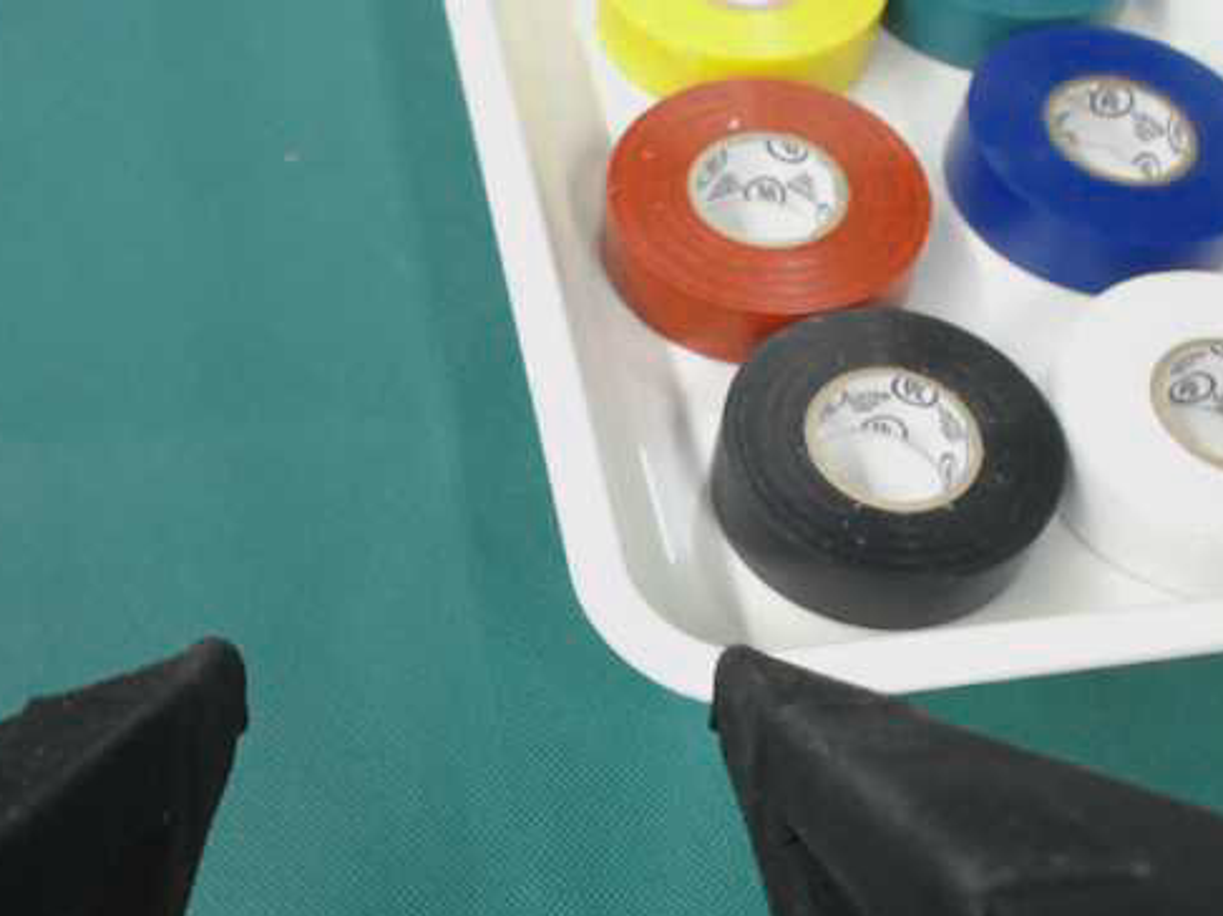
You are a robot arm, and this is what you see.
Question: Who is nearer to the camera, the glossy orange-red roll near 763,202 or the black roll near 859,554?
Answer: The nearer one is the black roll.

